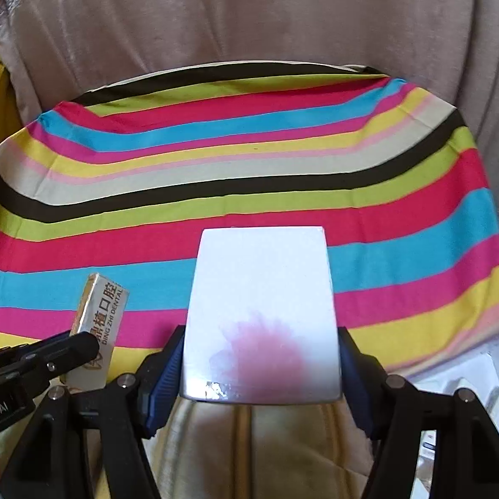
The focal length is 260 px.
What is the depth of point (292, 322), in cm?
10.1
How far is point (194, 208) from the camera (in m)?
0.348
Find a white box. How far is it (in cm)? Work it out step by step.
Pixel: (262, 310)
Endpoints: (187, 317), (335, 314)
Apparent size = √((335 - 187)² + (317 - 314)²) = 148 px
Real size ≈ 6.1 cm
Depth = focal length × real size / apparent size = 260 × 6.1 / 148 = 10.7 cm
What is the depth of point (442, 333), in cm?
21.9
